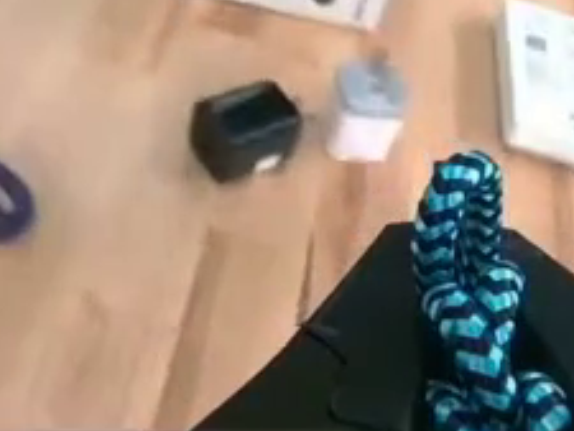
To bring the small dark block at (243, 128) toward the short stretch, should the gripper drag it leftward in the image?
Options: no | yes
no
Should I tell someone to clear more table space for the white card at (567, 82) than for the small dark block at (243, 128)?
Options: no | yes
yes
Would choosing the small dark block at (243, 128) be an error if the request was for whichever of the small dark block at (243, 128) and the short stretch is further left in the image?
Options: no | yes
no
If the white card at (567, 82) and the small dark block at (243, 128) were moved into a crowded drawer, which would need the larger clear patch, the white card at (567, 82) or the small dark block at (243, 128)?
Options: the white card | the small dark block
the white card
